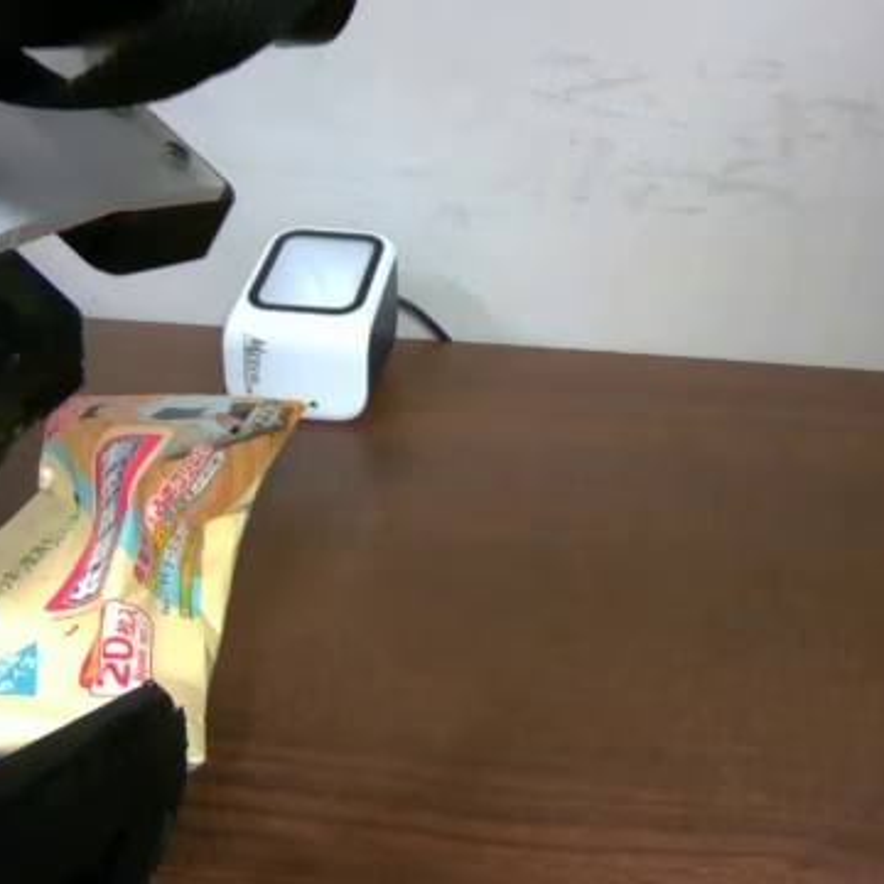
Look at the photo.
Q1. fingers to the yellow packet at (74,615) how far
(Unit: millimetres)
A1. Close to 280 millimetres.

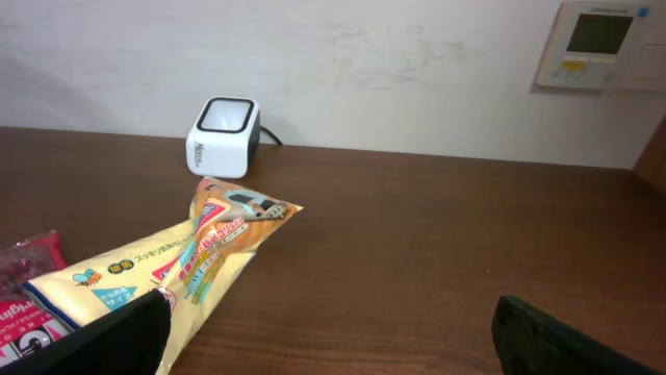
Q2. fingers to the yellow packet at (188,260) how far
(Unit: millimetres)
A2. Close to 226 millimetres.

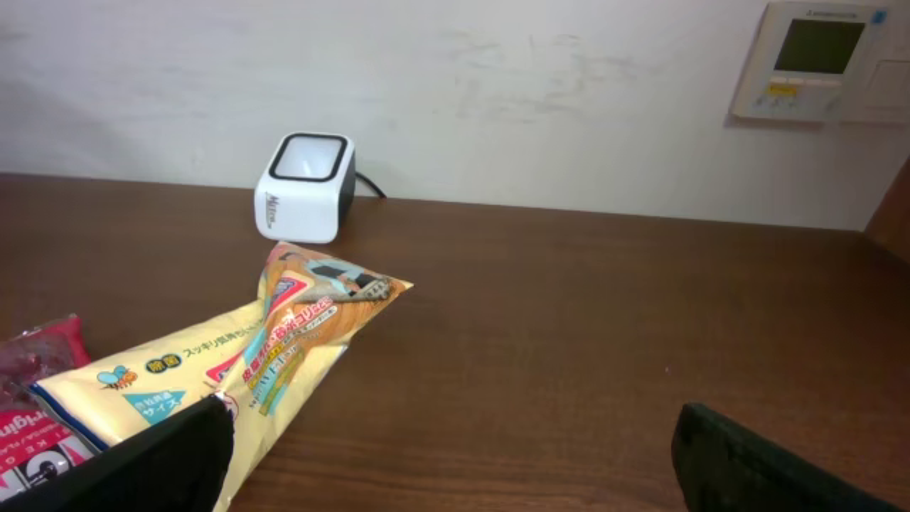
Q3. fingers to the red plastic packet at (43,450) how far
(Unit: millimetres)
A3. Close to 264 millimetres.

